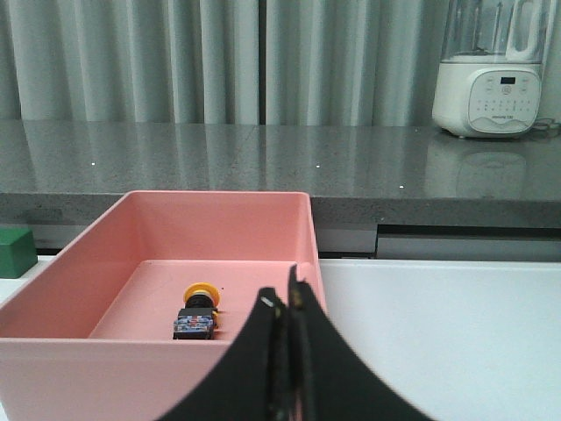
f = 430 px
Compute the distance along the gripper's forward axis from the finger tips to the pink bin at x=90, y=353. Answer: 13.4 cm
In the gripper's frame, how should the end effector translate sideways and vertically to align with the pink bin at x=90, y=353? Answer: Left by 12.7 cm, down by 12.3 cm
